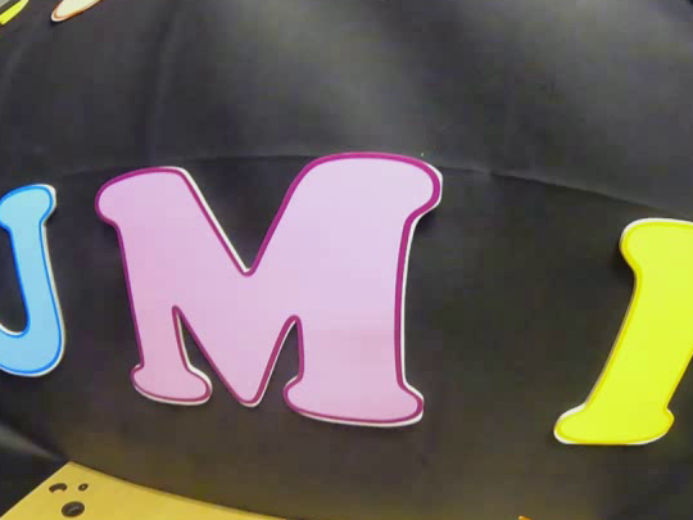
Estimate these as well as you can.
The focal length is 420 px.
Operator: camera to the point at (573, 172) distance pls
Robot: Its depth is about 11.9 in.
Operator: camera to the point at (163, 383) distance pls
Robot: Its depth is about 17.4 in.
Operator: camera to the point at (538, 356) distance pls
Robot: Its depth is about 13.6 in.
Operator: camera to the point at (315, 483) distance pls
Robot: Its depth is about 18.5 in.
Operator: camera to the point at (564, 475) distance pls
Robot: Its depth is about 14.9 in.
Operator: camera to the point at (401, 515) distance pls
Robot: Its depth is about 18.5 in.
